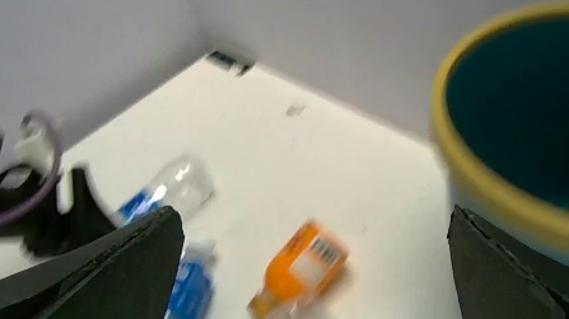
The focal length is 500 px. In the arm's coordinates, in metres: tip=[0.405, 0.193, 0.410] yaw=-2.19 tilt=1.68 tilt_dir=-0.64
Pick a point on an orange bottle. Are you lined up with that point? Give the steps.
Orange bottle: pixel (308, 263)
Where the gripper would land, going straight down: below the picture
Offset right in the picture ≈ -0.073 m
Offset up in the picture ≈ 0.212 m
Picture right, in the arm's axes = (cos(yaw), sin(yaw)) = (cos(-2.19), sin(-2.19)) = (-0.580, -0.814)
Picture up, in the arm's axes = (-sin(yaw), cos(yaw)) = (0.814, -0.580)
Move = offset right · picture right + offset up · picture up = -0.073 · (-0.580, -0.814) + 0.212 · (0.814, -0.580) = (0.215, -0.064) m
Target = tip + move = (0.405, 0.193) + (0.215, -0.064) = (0.620, 0.129) m
Length of the move = √(0.215² + (-0.064)²) = 0.224 m
Lined up (within 0.02 m)? 0.224 ≥ 0.02, so no
